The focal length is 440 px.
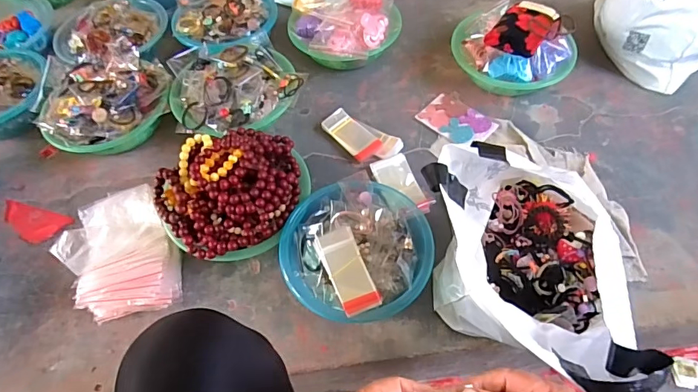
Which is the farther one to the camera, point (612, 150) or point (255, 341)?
point (612, 150)

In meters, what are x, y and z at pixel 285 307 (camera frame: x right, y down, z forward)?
(-0.099, 0.174, 0.698)

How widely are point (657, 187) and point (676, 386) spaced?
0.351m

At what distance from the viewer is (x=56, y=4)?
114.2cm

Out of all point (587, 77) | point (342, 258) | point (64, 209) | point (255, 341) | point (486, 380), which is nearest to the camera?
point (486, 380)

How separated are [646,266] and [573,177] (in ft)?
1.092

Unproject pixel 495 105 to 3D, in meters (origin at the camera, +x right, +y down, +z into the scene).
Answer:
(0.301, -0.186, 0.906)

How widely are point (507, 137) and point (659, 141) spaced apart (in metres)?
0.290

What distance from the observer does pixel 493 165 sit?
62.4 cm

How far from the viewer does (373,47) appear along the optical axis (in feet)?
2.977

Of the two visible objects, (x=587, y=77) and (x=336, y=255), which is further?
(x=587, y=77)

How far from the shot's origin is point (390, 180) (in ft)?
2.628

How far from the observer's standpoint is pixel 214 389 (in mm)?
423

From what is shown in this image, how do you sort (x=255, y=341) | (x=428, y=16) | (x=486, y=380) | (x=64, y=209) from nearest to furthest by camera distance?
(x=486, y=380) < (x=255, y=341) < (x=64, y=209) < (x=428, y=16)

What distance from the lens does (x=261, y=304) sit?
70.1 cm

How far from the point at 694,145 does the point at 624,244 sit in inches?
11.66

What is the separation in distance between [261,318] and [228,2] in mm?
687

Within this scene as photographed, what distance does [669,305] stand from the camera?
2.221 ft

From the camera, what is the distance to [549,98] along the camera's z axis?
91.2cm

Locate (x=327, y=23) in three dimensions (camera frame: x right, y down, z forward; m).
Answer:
(-0.045, -0.359, 0.923)

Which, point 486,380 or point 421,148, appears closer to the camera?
point 486,380

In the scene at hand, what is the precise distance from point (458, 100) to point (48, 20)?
97.5 cm

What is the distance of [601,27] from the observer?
95.3 centimetres
